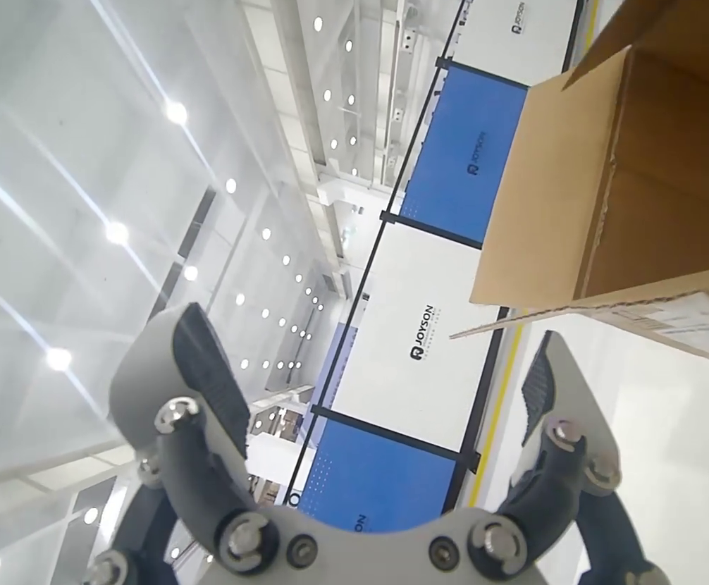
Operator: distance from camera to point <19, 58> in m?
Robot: 5.20 metres, roughly.
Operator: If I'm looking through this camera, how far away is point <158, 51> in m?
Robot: About 7.19 metres from the camera.
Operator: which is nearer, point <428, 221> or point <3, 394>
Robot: Looks like point <428, 221>.
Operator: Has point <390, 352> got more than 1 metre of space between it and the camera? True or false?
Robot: true
